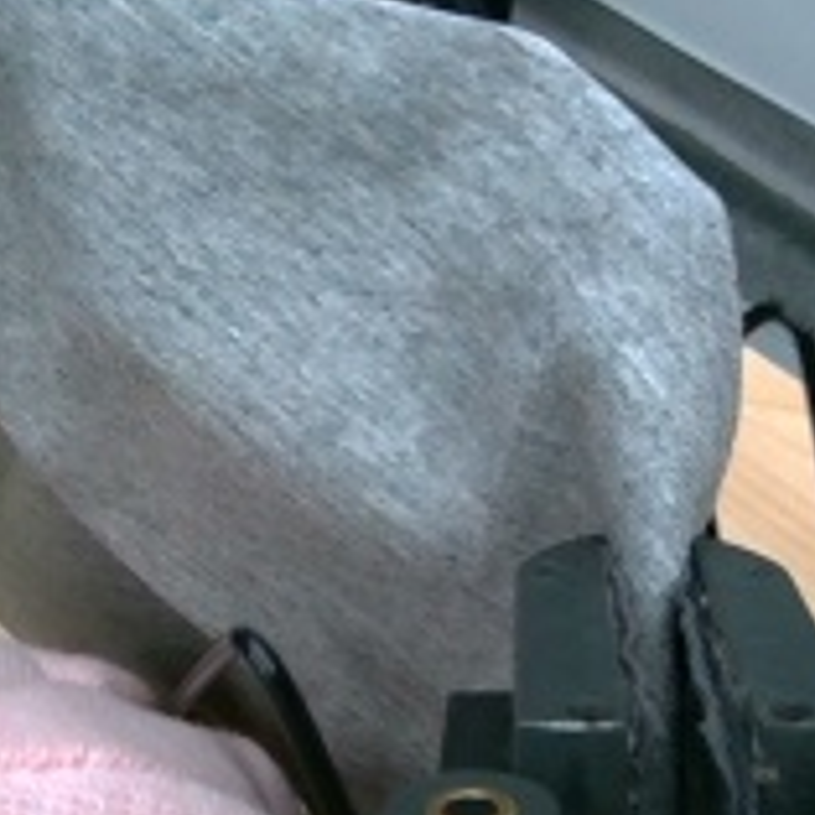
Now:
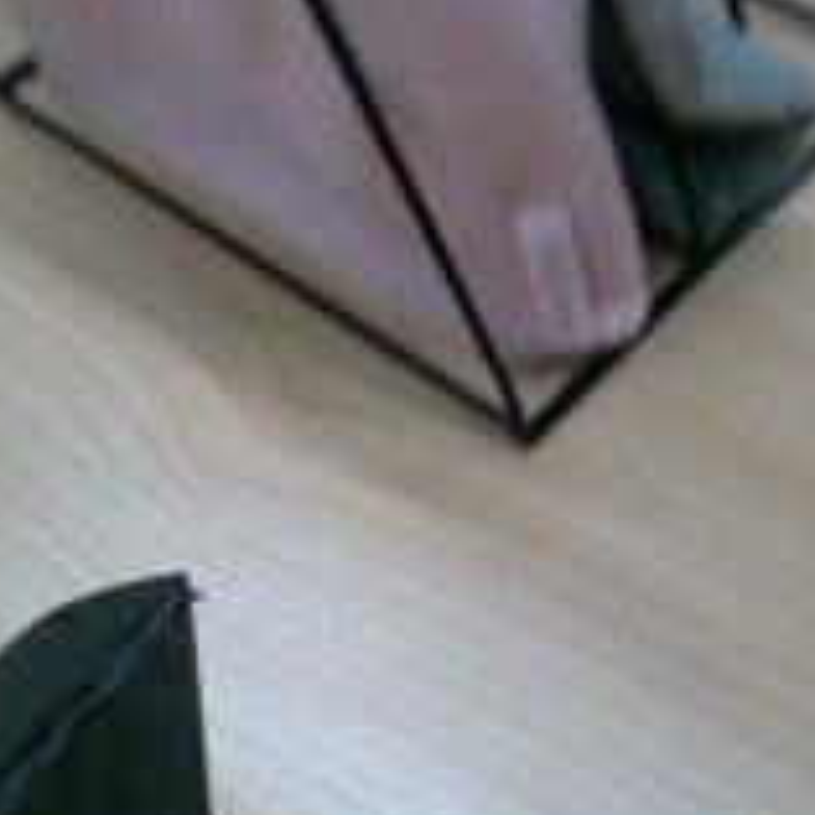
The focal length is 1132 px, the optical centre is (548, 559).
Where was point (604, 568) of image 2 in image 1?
out of view
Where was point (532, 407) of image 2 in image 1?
out of view
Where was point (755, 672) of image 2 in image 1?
out of view
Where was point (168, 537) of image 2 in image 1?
out of view
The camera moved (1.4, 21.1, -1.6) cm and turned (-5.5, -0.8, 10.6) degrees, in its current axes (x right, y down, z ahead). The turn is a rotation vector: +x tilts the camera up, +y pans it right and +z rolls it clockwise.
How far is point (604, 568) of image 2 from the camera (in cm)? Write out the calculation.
Same point in image 1: out of view, so can't triangulate
Estimated depth ≈ 21.9 cm
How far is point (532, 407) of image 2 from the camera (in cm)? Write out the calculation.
Same point in image 1: out of view, so can't triangulate
Estimated depth ≈ 24.0 cm
